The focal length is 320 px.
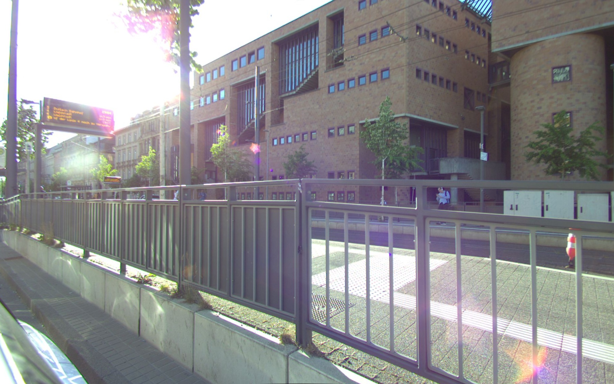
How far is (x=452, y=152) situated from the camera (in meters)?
32.8

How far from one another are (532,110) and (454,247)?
2202 cm

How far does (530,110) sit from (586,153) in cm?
746

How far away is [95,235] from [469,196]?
4314cm

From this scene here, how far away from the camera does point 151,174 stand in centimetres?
2972

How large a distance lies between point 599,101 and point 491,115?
1543 centimetres

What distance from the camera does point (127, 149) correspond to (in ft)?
224

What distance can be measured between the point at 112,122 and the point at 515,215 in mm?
13806

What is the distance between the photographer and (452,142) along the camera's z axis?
32.9 metres

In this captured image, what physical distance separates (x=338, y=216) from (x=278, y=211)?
4451mm

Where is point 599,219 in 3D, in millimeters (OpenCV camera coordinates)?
(9604, 889, 10307)

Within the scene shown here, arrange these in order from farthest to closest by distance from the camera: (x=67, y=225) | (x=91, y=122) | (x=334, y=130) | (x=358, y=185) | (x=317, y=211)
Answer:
(x=334, y=130)
(x=358, y=185)
(x=317, y=211)
(x=91, y=122)
(x=67, y=225)

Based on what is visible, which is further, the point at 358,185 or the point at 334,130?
the point at 334,130

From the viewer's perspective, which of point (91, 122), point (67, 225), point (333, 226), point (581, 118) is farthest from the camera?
point (581, 118)

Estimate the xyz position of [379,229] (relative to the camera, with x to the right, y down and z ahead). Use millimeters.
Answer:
(2991, 1450, 12331)

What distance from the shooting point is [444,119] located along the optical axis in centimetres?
3092

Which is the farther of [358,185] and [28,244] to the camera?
[358,185]

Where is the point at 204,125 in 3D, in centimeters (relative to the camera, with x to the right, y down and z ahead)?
(-1558, -1004, 5066)

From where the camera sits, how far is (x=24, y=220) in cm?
772

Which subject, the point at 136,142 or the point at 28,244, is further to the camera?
the point at 136,142

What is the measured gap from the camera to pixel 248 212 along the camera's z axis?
2178 cm

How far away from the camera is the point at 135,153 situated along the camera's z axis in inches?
2582

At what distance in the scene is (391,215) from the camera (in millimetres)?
15201
